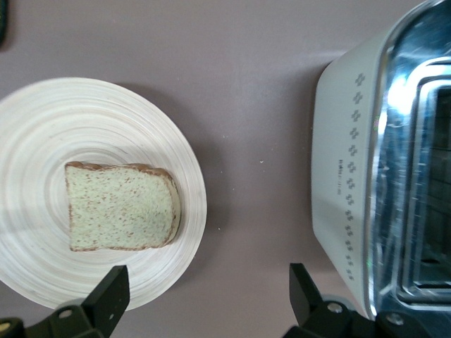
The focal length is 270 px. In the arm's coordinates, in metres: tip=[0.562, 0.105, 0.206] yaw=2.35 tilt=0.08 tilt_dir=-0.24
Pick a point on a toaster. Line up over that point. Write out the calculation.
Toaster: at (381, 142)
Where the gripper would land: (228, 189)
Error right in the picture ~ 0.110 m
Error up in the picture ~ 0.073 m
Picture right, in the arm's axes = (cos(yaw), sin(yaw)) = (cos(2.35), sin(2.35)) = (-0.703, 0.711)
Picture up, in the arm's axes = (-sin(yaw), cos(yaw)) = (-0.711, -0.703)
Move = error right * picture right + error up * picture up = 0.110 * (-0.703, 0.711) + 0.073 * (-0.711, -0.703) = (-0.129, 0.027) m
Target = tip + move = (0.562, 0.105) + (-0.129, 0.027) = (0.433, 0.132) m
Length of the move = sqrt((-0.129)**2 + 0.027**2) = 0.132 m
Lined up before moving (within 0.02 m)? 0.132 >= 0.02, so no
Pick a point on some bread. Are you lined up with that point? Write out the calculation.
Bread: at (124, 207)
Where the gripper would land: (228, 189)
Error right in the picture ~ -0.132 m
Error up in the picture ~ -0.016 m
Picture right, in the arm's axes = (cos(yaw), sin(yaw)) = (cos(2.35), sin(2.35)) = (-0.703, 0.711)
Picture up, in the arm's axes = (-sin(yaw), cos(yaw)) = (-0.711, -0.703)
Move = error right * picture right + error up * picture up = -0.132 * (-0.703, 0.711) + (-0.016) * (-0.711, -0.703) = (0.104, -0.083) m
Target = tip + move = (0.562, 0.105) + (0.104, -0.083) = (0.666, 0.022) m
Length of the move = sqrt(0.104**2 + (-0.083)**2) = 0.133 m
Lined up (within 0.02 m)? 0.133 >= 0.02, so no
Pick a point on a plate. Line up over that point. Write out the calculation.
Plate: at (58, 121)
Where the gripper would land: (228, 189)
Error right in the picture ~ -0.214 m
Error up in the picture ~ 0.095 m
Picture right, in the arm's axes = (cos(yaw), sin(yaw)) = (cos(2.35), sin(2.35)) = (-0.703, 0.711)
Picture up, in the arm's axes = (-sin(yaw), cos(yaw)) = (-0.711, -0.703)
Move = error right * picture right + error up * picture up = -0.214 * (-0.703, 0.711) + 0.095 * (-0.711, -0.703) = (0.083, -0.219) m
Target = tip + move = (0.562, 0.105) + (0.083, -0.219) = (0.645, -0.114) m
Length of the move = sqrt(0.083**2 + (-0.219)**2) = 0.234 m
Lined up before moving (within 0.02 m)? 0.234 >= 0.02, so no
